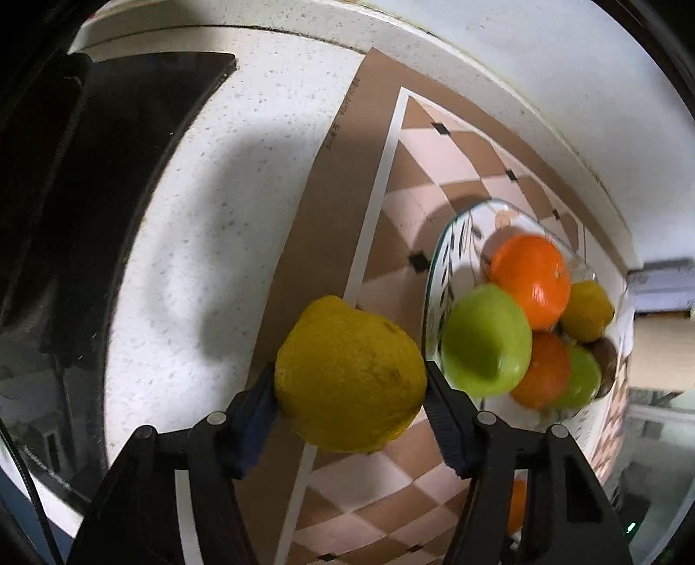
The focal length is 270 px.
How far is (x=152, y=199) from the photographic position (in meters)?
0.119

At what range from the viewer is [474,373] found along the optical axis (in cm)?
11.6

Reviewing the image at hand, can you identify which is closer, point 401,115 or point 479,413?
point 479,413

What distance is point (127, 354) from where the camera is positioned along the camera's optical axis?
111 mm

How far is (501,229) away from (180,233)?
209 mm

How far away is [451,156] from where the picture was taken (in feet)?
0.583

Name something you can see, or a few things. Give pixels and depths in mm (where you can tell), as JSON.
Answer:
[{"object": "yellow lemon", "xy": [349, 373], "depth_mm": 90}, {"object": "dark glass panel", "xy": [130, 152]}, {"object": "floral plate", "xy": [439, 270], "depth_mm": 138}, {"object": "small lemon", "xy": [586, 311]}, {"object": "white speckled counter", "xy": [260, 173], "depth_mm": 138}, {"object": "green apple", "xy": [486, 341], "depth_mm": 112}]

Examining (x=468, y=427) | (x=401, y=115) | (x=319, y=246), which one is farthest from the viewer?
(x=401, y=115)

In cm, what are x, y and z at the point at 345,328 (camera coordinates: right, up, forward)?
(-0.2, -1.2, 9.9)

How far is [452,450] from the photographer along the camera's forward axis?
71mm

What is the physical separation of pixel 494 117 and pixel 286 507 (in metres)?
0.377

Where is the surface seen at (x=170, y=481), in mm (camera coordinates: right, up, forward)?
(-58, -60, 55)

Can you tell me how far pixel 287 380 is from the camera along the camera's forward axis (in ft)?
0.312

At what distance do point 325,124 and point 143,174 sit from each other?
4.84 inches

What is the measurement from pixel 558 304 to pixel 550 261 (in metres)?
0.028

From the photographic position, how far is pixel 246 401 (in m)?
0.084

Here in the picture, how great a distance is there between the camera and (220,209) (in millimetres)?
132

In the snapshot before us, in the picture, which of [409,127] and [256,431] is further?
[409,127]
